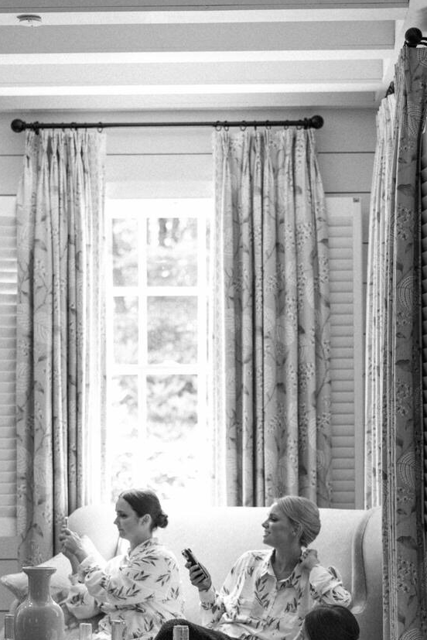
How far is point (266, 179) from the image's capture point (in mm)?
6653

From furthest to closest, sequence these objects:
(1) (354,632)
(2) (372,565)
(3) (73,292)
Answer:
(3) (73,292) > (2) (372,565) > (1) (354,632)

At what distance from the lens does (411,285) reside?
4.80 m

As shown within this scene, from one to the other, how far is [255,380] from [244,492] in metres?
0.56

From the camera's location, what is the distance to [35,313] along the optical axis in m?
6.59

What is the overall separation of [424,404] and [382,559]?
709mm

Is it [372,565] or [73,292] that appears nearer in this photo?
[372,565]

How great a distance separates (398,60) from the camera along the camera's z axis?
5.02m

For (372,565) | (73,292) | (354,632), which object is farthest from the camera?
(73,292)

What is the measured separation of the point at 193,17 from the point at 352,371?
222 cm

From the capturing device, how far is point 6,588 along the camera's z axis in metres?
6.25

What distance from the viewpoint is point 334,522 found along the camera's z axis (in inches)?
236

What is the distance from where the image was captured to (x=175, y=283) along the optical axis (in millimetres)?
6927

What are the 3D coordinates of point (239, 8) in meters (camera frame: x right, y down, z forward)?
(0.10, -1.14, 4.90)

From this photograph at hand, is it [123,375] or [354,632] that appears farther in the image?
[123,375]

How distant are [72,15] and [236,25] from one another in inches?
31.7

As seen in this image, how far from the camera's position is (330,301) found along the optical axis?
21.7 feet

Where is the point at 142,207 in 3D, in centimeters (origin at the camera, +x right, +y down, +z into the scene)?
(-37, -59, 688)

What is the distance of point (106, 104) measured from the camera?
671cm

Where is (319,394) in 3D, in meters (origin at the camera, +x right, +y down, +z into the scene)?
(0.53, 0.37, 6.52)

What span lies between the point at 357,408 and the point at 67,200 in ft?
5.94

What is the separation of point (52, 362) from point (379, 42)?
7.52 feet

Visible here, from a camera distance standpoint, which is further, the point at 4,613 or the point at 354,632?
the point at 4,613
